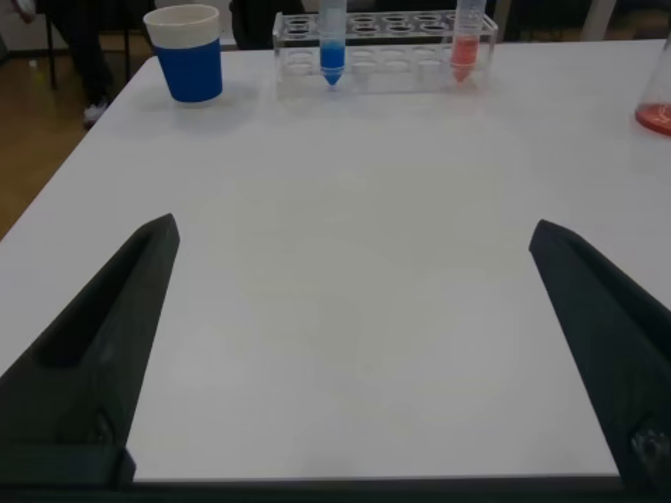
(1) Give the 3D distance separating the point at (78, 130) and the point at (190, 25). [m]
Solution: 1.862 meters.
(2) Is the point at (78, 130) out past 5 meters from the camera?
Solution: Nope.
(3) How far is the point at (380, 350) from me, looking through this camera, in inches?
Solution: 10.5 inches.
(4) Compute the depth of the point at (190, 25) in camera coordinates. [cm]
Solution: 43.6 centimeters.
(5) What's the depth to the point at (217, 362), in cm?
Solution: 25.9 centimeters.
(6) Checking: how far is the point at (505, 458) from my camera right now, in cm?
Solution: 22.0 centimeters.
